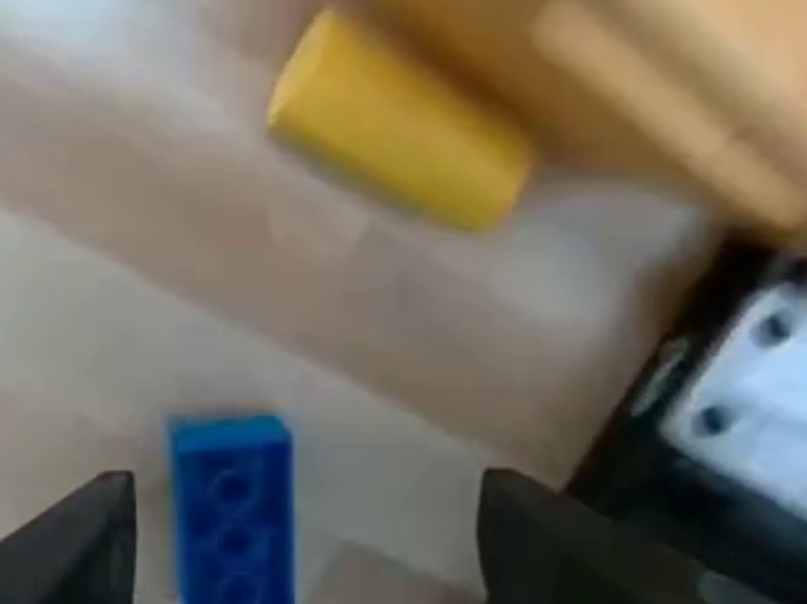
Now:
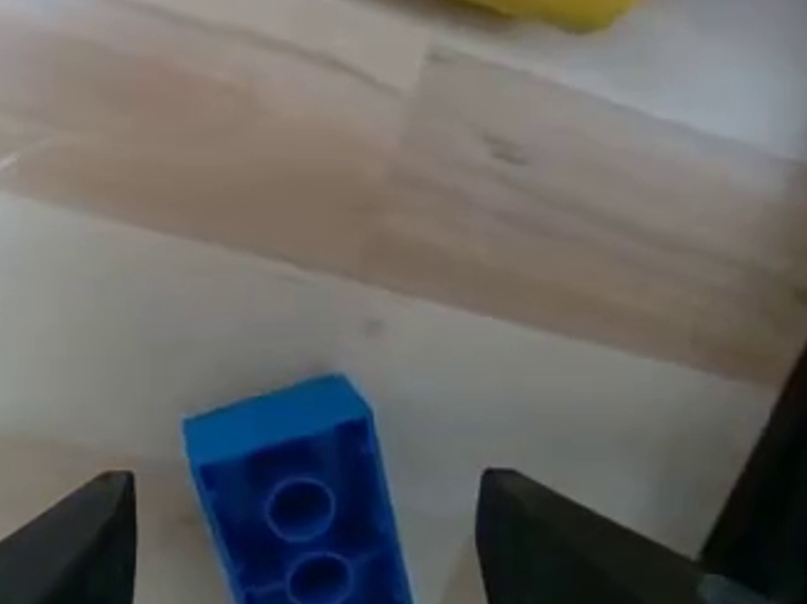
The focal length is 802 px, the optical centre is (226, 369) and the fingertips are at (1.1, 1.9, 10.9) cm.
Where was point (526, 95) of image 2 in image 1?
[422, 266]
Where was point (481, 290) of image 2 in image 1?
[375, 378]
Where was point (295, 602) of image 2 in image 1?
[217, 556]
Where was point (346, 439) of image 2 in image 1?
[271, 455]
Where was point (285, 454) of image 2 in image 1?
[230, 456]
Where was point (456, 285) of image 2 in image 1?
[359, 372]
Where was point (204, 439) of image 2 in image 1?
[181, 438]
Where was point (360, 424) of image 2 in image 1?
[283, 446]
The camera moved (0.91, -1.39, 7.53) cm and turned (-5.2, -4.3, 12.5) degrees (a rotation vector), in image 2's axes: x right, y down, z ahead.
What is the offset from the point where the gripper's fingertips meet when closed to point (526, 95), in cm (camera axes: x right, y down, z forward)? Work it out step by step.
Same point in image 1: (422, 266)
Lens distortion: small
Without the rotation = (422, 266) rotated by (5.2, 4.3, -12.5) degrees = (455, 140)
Shift in x = 455 - 526 = -71 px
Pixels from centre = 455 - 226 = 229 px
Depth = (focal length * move right - pixels from centre * move ahead) / shift = (802 * 0.91 - 229 * 7.53) / (-71) = (729.82 - 1724.37) / (-71) = -994.55 / (-71) = 14.0 cm
Right of the camera = (x - centre x) * depth / focal length = (526 - 226) * 14.0 / 802 = 5.2 cm
Down from the camera = (y - centre y) * depth / focal length = (95 - 369) * 14.0 / 802 = -4.8 cm
From the fingertips = (right, down, depth) - fingertips = (5.2, -4.8, 14.0) - (1.1, 1.9, 10.9) = (4.1, -6.7, 3.1) cm
Would closing now pinch that exact spot? no
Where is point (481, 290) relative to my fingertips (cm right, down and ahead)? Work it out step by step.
Same point in image 1: (375, 378)
Lens distortion: small
Without the rotation = (375, 378) rotated by (5.2, 4.3, -12.5) degrees = (429, 265)
Shift in x = 429 - 481 = -52 px
Pixels from centre = 429 - 226 = 203 px
Depth = (focal length * move right - pixels from centre * move ahead) / shift = (802 * 0.91 - 203 * 7.53) / (-52) = (729.82 - 1528.59) / (-52) = -798.77 / (-52) = 15.4 cm
Right of the camera = (x - centre x) * depth / focal length = (481 - 226) * 15.4 / 802 = 4.9 cm
Down from the camera = (y - centre y) * depth / focal length = (290 - 369) * 15.4 / 802 = -1.5 cm
From the fingertips = (right, down, depth) - fingertips = (4.9, -1.5, 15.4) - (1.1, 1.9, 10.9) = (3.8, -3.4, 4.5) cm
Would closing now pinch that exact spot? no
